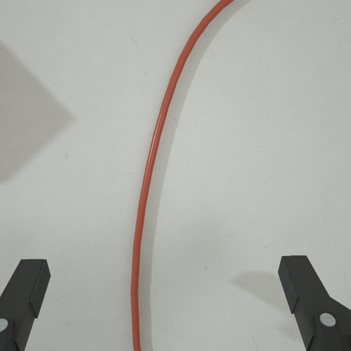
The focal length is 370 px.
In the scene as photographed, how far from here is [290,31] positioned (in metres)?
0.197

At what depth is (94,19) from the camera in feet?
0.581

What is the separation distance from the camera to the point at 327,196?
0.702 feet

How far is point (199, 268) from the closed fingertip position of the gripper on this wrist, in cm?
6.9

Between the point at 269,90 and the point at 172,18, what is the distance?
63mm

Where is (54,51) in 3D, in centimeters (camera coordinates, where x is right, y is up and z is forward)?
(-5.8, 5.9, 17.6)

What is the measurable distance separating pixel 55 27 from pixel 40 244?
0.350 feet

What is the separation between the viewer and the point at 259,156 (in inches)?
7.98

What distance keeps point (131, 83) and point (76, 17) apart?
0.040m

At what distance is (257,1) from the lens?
0.627 ft

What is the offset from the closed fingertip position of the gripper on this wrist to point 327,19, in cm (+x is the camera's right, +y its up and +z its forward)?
(8.6, 11.9, 5.9)

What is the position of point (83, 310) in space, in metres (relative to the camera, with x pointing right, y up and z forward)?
(-0.049, -0.072, 0.195)

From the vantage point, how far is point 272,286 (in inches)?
8.47

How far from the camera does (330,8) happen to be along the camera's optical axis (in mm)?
199

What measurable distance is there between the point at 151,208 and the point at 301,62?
0.113 m

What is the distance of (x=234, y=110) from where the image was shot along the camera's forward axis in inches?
7.73

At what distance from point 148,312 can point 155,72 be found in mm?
128

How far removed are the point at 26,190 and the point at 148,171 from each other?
6.1 cm

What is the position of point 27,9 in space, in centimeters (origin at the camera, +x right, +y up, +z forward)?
(-6.9, 7.7, 17.1)

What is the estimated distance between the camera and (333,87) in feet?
0.674
